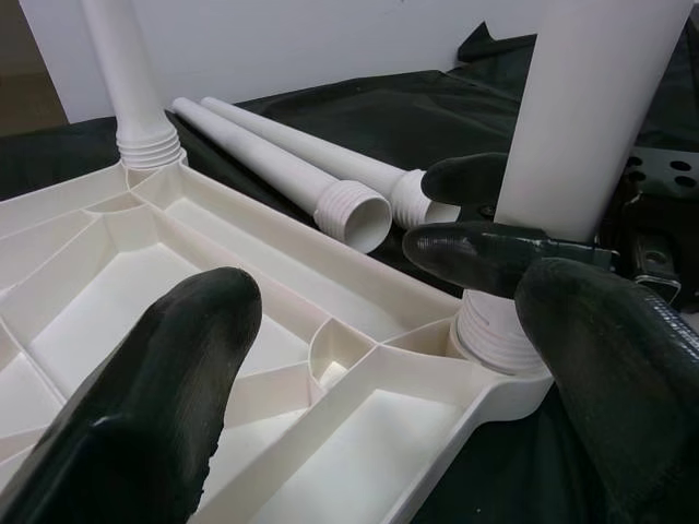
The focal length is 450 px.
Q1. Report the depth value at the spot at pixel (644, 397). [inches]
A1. The depth is 2.5 in.

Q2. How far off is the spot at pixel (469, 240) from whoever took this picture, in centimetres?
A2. Its depth is about 15.4 cm.

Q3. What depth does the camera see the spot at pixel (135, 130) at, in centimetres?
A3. The camera is 31.4 cm from the spot at pixel (135, 130).

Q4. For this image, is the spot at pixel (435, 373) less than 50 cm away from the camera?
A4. Yes

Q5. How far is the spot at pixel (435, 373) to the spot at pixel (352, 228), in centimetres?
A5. Straight line: 14.6 cm.

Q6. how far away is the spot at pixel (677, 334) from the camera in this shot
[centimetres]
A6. I'd say 6.4 cm.

